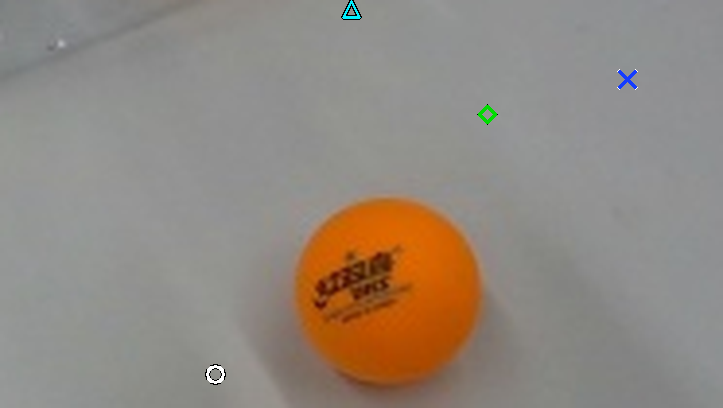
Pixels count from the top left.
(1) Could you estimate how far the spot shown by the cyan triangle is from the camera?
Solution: 25.2cm
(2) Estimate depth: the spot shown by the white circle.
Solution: 18.9cm
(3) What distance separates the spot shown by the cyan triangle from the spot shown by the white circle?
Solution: 11.8cm
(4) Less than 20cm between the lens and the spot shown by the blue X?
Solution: No
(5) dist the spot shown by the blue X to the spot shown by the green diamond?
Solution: 4.4cm
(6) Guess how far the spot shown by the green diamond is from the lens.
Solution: 23.8cm
